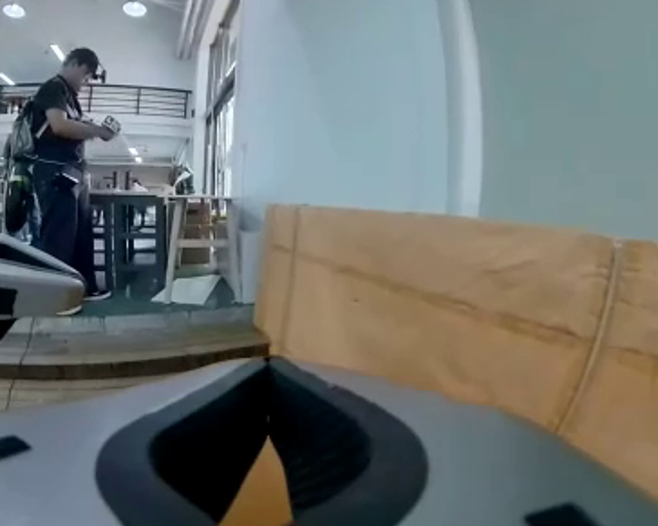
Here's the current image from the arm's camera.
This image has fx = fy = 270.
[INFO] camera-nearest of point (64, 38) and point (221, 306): Point (221, 306)
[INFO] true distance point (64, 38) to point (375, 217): 7.8 meters
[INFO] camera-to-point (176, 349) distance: 1.3 meters
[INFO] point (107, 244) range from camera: 1.6 meters
